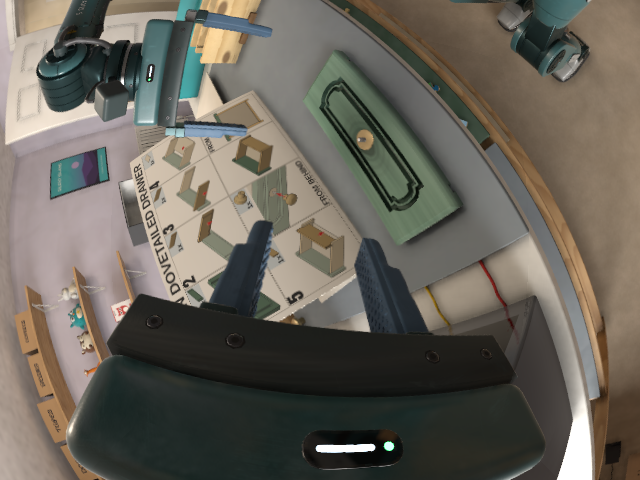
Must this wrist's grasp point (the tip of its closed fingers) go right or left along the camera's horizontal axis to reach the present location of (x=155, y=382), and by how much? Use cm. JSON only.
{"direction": "left", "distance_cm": 2.9}

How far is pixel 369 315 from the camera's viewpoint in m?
0.117

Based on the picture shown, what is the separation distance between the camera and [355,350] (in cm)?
6.1

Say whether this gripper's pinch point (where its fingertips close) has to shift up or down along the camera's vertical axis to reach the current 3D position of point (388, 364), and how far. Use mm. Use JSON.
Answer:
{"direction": "down", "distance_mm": 27}

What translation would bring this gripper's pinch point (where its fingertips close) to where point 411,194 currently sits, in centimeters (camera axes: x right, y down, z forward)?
(10.8, -5.5, 14.0)

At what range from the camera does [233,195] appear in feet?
1.340

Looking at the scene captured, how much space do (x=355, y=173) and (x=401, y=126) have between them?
0.091 meters

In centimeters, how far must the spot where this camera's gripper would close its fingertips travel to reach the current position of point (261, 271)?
5.0

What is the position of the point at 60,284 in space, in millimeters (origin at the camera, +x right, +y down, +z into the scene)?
(-1951, 335, 1301)

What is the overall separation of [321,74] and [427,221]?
0.804 ft

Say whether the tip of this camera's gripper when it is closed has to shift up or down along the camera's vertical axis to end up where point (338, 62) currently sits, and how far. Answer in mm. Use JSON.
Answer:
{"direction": "up", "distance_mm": 235}

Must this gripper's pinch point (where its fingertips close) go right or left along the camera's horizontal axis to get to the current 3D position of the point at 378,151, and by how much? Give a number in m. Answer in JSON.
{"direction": "right", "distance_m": 0.072}

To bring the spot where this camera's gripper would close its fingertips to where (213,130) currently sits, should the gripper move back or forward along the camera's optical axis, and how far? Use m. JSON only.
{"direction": "forward", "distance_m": 0.112}

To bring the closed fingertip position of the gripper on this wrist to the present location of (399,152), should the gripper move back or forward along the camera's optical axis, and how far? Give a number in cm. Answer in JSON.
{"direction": "forward", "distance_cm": 13.3}

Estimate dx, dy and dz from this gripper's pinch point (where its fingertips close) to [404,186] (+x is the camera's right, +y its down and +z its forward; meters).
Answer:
(0.099, -0.064, 0.136)

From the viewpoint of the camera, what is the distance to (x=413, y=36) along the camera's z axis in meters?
0.799

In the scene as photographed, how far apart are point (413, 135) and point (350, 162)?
0.095 m

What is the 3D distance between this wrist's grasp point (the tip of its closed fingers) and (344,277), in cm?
22.5

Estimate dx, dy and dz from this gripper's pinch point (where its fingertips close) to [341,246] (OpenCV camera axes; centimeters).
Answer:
(3.3, 0.7, 22.9)

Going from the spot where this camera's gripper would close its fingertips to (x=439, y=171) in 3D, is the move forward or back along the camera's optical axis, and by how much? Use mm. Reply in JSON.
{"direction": "forward", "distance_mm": 109}
